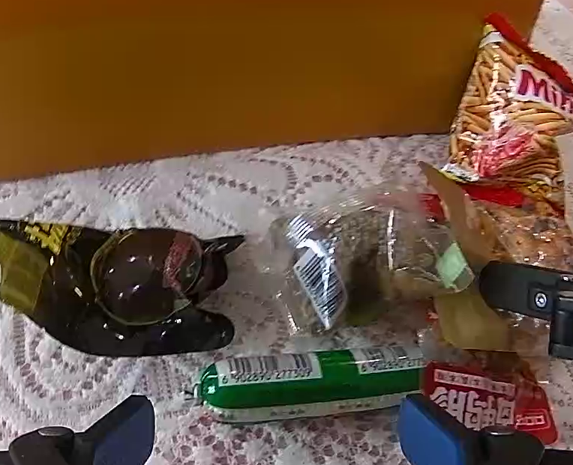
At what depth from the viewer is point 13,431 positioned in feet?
0.563

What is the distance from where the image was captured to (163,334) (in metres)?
0.186

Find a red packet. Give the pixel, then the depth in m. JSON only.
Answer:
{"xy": [490, 397], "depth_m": 0.187}

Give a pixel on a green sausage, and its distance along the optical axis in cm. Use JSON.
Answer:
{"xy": [304, 383], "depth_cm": 17.8}

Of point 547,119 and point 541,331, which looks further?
point 547,119

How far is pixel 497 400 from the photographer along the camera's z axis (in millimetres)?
187

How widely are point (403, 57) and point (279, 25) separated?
0.067 m

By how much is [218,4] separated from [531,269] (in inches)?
6.07

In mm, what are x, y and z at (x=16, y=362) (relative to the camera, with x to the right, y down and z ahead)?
(-102, 48, 189)

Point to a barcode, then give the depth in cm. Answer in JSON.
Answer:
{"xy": [318, 275], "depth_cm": 19.3}

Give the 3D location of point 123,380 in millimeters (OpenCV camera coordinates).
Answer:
(-59, 53, 192)

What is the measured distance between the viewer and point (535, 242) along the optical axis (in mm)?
225

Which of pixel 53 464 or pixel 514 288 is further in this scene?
pixel 514 288

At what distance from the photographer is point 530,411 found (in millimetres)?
189

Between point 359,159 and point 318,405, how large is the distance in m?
0.140

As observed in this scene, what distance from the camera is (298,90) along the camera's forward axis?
0.257 meters

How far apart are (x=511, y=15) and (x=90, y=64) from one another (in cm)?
20.2

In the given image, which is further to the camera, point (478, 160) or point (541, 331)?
point (478, 160)

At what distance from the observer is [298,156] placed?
0.276 metres

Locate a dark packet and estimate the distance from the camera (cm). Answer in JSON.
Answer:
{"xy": [116, 289], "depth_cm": 18.4}

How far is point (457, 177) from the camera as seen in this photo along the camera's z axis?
26.9 centimetres

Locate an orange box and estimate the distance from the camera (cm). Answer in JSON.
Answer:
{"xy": [229, 49], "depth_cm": 22.8}
